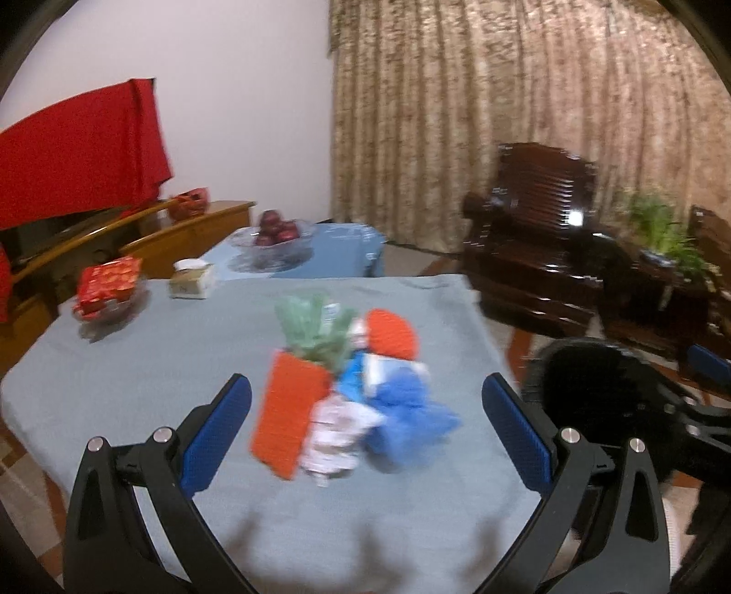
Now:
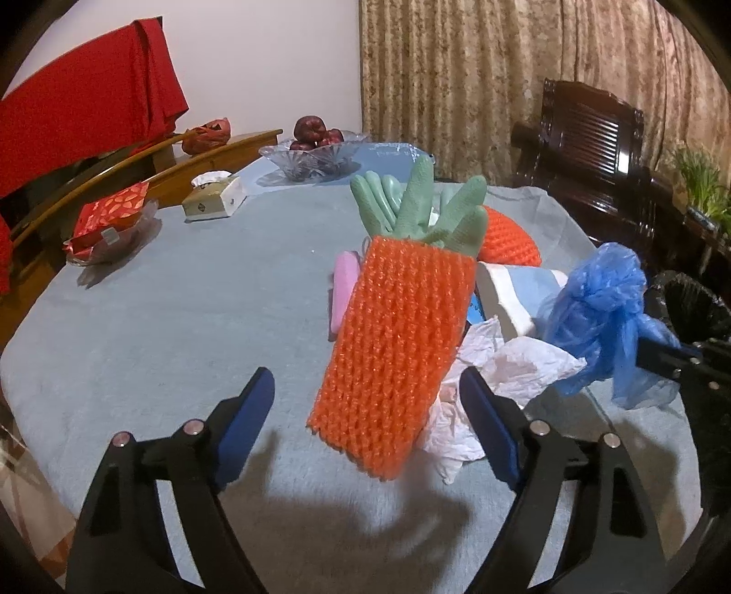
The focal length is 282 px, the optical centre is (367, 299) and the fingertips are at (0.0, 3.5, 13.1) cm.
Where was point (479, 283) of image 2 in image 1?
[361, 369]
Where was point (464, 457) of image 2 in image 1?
[321, 471]
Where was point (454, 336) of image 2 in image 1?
[316, 404]
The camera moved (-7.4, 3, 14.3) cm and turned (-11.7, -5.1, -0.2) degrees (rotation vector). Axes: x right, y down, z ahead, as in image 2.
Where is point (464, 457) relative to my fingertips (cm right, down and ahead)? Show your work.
In image 1: (321, 471)
Lens distortion: too large to triangulate
Depth ≈ 13.6 cm
Right of the camera ≈ 5.5 cm
Down from the camera ≈ 9.0 cm
Offset = (right, down, depth) − fingertips = (5.5, 9.0, 13.6) − (0.0, 3.5, 13.1) = (5.5, 5.5, 0.5) cm
Would the fingertips close on that exact spot? no
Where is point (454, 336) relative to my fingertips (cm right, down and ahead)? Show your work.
In image 1: (316, 404)
Lens distortion: too large to triangulate
Depth ≈ 13.7 cm
Right of the camera ≈ 4.4 cm
Down from the camera ≈ 1.9 cm
Offset = (right, down, depth) − fingertips = (4.4, 1.9, 13.7) − (0.0, 3.5, 13.1) = (4.4, -1.6, 0.6) cm
Would the fingertips close on that exact spot? maybe
